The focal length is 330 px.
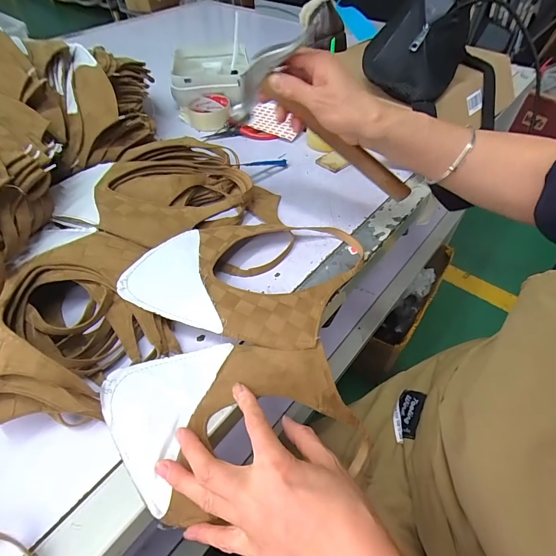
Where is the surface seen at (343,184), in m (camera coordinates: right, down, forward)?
(0.101, -0.145, 0.511)

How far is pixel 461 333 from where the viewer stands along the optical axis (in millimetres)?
1271

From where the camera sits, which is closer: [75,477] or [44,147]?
[75,477]

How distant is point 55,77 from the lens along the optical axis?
47.8 centimetres

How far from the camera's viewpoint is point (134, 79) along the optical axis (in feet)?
1.802

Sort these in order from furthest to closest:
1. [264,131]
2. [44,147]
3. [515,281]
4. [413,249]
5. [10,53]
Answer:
[515,281], [413,249], [264,131], [10,53], [44,147]

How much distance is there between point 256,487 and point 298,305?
17.2cm

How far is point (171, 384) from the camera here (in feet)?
0.970

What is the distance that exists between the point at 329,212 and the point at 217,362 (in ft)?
0.874

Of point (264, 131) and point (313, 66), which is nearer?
point (313, 66)

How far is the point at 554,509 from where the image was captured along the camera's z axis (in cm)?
18.8

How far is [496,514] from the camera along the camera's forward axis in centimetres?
23.3

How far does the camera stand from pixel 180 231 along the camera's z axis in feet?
1.288

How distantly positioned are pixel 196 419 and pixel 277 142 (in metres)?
0.486

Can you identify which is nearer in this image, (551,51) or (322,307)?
(322,307)

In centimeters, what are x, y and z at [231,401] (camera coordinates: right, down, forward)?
(-4.2, 11.1, 29.7)

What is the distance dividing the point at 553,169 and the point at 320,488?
346 millimetres

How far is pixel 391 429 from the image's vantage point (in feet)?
1.382

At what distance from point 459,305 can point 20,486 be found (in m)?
1.369

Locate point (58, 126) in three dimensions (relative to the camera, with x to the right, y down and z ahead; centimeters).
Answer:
(-30.2, -20.9, 45.5)

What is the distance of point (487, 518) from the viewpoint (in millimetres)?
242

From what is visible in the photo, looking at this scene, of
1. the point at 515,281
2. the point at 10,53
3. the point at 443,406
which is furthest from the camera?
the point at 515,281

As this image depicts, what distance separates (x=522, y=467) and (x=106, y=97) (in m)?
0.604
